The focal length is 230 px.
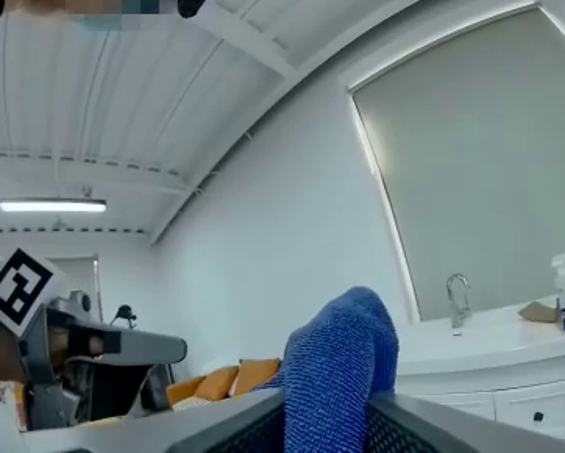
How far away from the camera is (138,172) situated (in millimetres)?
2689

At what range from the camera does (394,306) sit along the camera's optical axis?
1.188 meters

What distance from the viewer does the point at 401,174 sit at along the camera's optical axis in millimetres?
1383

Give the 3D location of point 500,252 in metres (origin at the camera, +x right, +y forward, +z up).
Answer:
(1.121, 0.906, -0.089)

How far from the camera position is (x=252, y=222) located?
2.236m

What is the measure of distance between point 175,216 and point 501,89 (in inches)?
159.99

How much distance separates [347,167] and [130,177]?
243.2 cm

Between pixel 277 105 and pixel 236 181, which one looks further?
pixel 236 181

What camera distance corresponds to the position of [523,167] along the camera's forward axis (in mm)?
863

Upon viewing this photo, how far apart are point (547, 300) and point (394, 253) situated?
0.837 metres

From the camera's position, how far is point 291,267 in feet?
5.981

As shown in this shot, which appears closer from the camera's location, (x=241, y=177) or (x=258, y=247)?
(x=258, y=247)

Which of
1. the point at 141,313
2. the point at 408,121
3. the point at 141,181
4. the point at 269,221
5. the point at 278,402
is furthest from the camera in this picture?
the point at 141,313

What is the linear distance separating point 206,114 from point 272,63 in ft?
2.910

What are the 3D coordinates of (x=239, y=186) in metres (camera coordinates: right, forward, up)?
(-0.437, 2.449, 0.406)

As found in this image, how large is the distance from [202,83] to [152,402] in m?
4.014

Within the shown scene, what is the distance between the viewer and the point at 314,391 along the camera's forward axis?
7.8 cm

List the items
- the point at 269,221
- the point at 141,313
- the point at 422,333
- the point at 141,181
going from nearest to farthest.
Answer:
1. the point at 422,333
2. the point at 269,221
3. the point at 141,181
4. the point at 141,313

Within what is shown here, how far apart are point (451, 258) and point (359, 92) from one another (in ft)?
4.597

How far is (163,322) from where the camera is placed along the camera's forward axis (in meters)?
3.749

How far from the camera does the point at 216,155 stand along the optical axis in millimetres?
2572

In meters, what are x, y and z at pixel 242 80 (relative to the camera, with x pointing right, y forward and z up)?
(-0.368, 1.947, 1.247)

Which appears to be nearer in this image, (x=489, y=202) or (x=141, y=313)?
(x=489, y=202)
